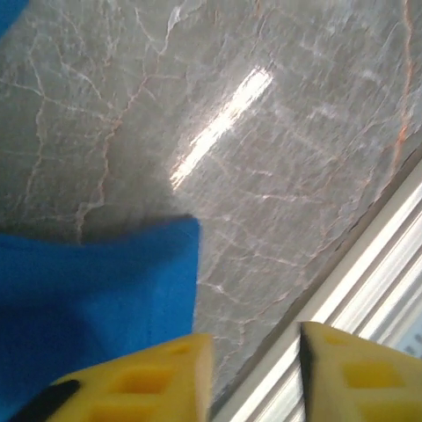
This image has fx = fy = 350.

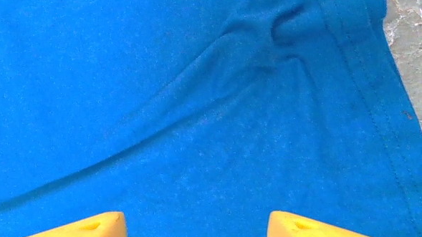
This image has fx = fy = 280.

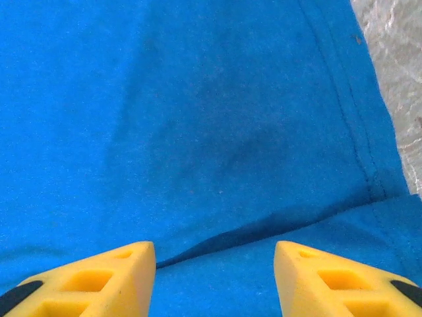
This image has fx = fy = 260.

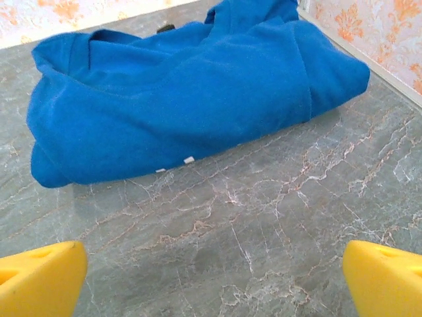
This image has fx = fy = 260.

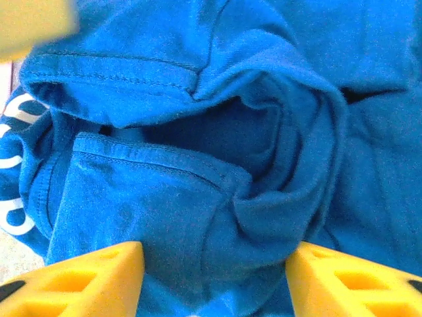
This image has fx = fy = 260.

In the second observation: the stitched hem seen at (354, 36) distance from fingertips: 13.5 cm
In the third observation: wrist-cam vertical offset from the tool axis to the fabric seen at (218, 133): 2.4 cm up
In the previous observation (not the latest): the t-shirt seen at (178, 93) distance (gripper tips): 11.5 cm
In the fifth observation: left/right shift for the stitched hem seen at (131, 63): 2.9 cm to the left
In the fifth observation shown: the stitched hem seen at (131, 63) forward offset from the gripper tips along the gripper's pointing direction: 2.6 cm
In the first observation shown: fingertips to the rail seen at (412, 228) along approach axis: 10.6 cm
